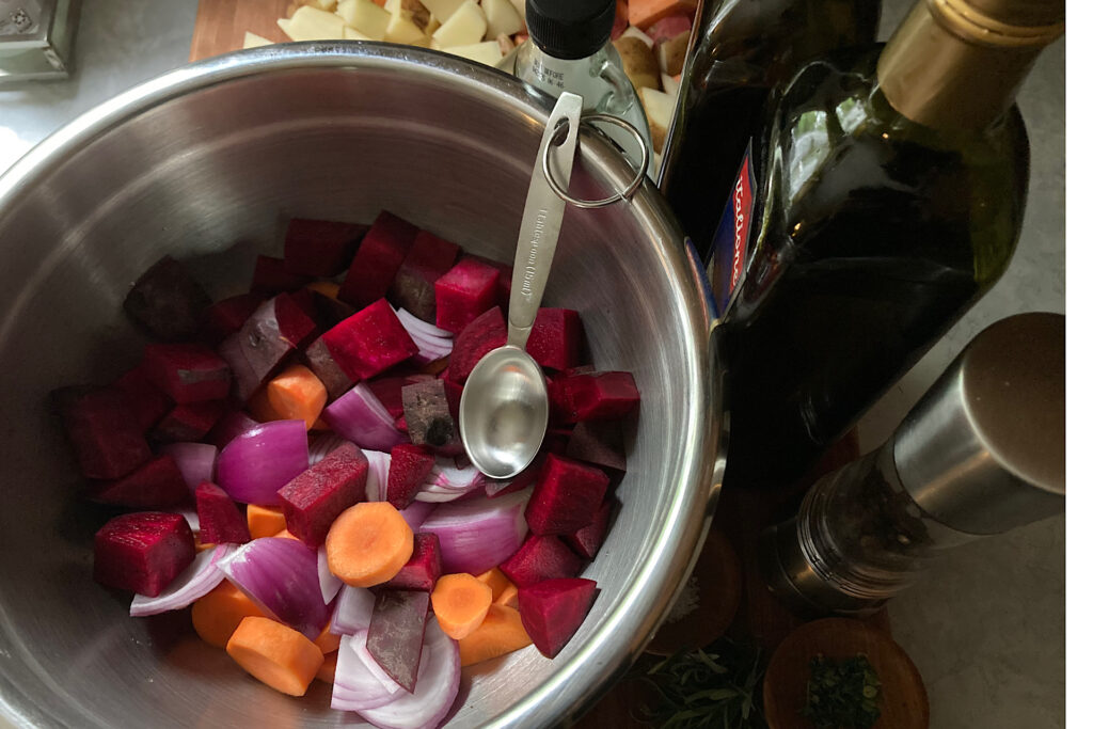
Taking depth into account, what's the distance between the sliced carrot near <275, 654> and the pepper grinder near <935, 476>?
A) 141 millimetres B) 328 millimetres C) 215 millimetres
C

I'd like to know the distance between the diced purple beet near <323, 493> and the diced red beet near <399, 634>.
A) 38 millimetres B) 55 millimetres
B

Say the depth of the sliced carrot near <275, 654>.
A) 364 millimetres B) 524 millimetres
A

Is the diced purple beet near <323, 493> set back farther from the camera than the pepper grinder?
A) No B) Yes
B

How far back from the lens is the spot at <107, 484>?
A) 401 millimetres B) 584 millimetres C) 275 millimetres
A

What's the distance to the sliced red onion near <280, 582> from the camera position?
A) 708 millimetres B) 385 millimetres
B

